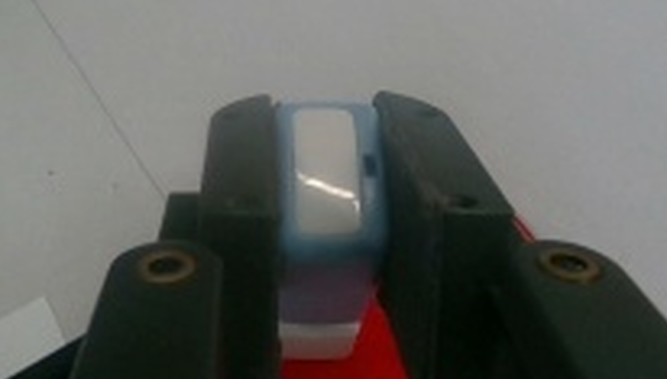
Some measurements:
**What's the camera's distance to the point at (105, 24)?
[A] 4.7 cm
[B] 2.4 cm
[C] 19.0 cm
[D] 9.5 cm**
[C]

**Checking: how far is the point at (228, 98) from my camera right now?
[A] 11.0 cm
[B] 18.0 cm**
[B]

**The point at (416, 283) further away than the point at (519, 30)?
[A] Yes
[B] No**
[B]

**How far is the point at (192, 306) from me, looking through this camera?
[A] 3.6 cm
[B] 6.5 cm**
[B]

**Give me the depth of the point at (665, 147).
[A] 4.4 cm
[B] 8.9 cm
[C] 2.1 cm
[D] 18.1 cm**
[D]

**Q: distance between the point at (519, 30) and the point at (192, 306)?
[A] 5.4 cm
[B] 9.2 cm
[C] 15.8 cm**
[C]

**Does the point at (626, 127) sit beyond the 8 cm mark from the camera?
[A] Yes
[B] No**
[A]

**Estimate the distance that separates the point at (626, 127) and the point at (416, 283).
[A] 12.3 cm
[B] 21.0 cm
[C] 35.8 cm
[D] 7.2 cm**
[A]

